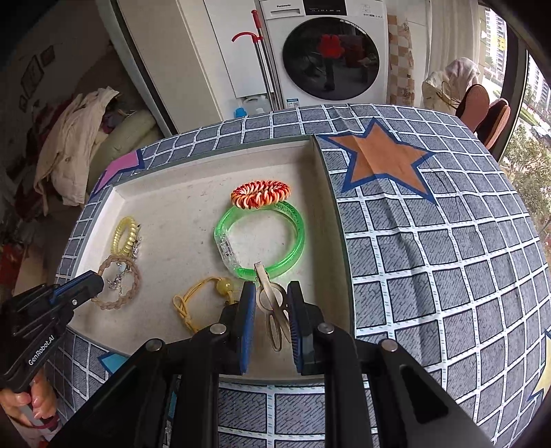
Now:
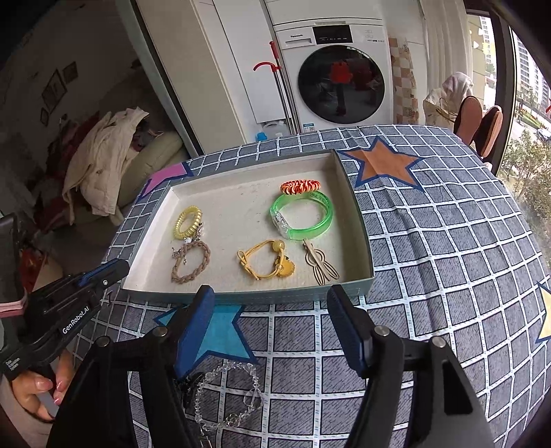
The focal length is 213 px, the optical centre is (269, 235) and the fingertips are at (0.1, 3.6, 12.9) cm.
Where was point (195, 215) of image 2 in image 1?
[130, 230]
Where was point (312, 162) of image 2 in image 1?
[283, 153]
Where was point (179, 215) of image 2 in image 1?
[117, 226]
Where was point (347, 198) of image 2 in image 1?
[328, 210]
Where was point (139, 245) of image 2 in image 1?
[79, 260]
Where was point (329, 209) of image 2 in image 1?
[300, 232]
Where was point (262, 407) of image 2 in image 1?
out of view
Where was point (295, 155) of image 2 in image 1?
[261, 142]
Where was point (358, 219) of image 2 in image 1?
[340, 248]
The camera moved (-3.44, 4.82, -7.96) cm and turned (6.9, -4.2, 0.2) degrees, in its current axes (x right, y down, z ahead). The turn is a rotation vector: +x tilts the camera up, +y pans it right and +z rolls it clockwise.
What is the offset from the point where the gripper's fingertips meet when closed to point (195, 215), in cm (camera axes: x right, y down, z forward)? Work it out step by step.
In image 1: (130, 230)
Lens distortion: too large to triangulate
Depth by eye ≈ 28.6 cm
Right of the camera ≈ -10.5 cm
Down from the camera ≈ -2.7 cm
From the fingertips = (right, down, depth) - fingertips = (-10.5, -2.7, 28.6) - (0.1, 3.6, 12.9) = (-10.6, -6.3, 15.7) cm
Between the fingers? no
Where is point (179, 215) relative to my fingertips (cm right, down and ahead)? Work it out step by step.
In image 1: (117, 226)
Lens distortion: too large to triangulate
Depth by eye ≈ 30.6 cm
Right of the camera ≈ -13.8 cm
Down from the camera ≈ -3.1 cm
From the fingertips = (right, down, depth) - fingertips = (-13.8, -3.1, 30.6) - (0.1, 3.6, 12.9) = (-13.9, -6.7, 17.7) cm
Between the fingers? no
